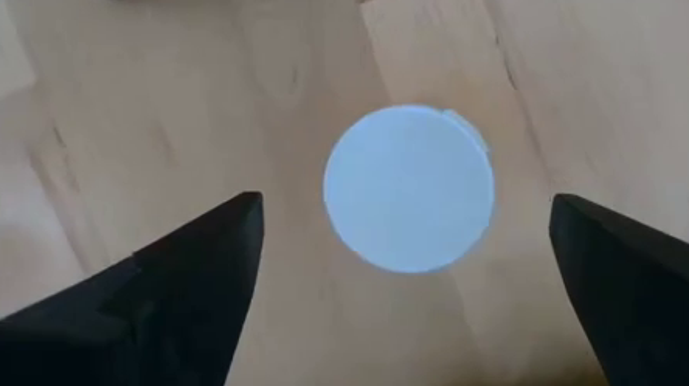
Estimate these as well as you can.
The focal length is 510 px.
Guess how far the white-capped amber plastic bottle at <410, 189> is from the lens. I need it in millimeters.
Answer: About 135 mm
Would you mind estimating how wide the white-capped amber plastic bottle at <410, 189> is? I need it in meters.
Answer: About 0.045 m
